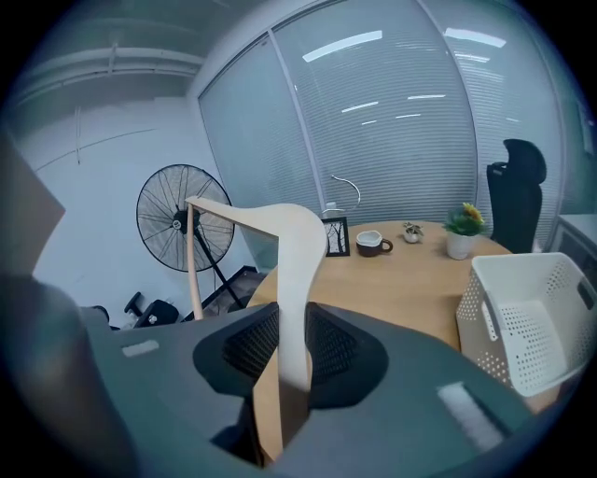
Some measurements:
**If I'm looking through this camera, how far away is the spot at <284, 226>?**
13.7 cm.

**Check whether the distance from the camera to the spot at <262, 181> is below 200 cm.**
Yes.

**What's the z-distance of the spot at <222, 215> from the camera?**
16.3 cm.

